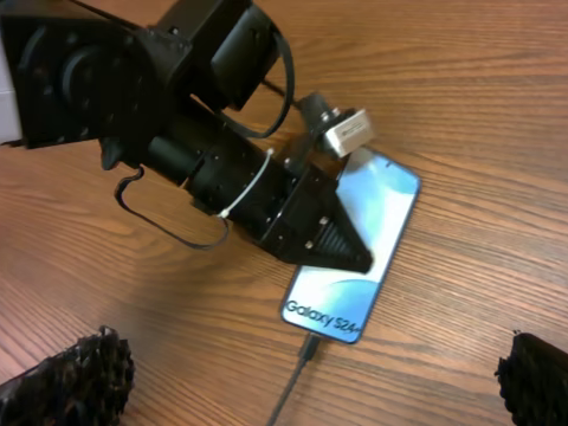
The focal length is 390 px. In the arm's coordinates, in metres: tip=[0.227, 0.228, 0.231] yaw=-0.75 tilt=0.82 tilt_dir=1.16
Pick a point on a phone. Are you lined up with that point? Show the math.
Phone: at (331, 295)
Spot straight below the gripper: (425, 346)
Gap right in the image ≈ -0.075 m
Gap up in the image ≈ 0.041 m
Image right, in the arm's axes = (cos(yaw), sin(yaw)) = (cos(-0.75), sin(-0.75)) = (0.732, -0.682)
Image up, in the arm's axes = (-sin(yaw), cos(yaw)) = (0.682, 0.732)
Move = gap right · image right + gap up · image up = -0.075 · (0.732, -0.682) + 0.041 · (0.682, 0.732) = (-0.027, 0.081) m
Target = tip + move = (0.227, 0.228) + (-0.027, 0.081) = (0.200, 0.309) m
Distance to move = √((-0.027)² + 0.081²) = 0.085 m
Lined up (within 0.02 m)? 0.085 ≥ 0.02, so no
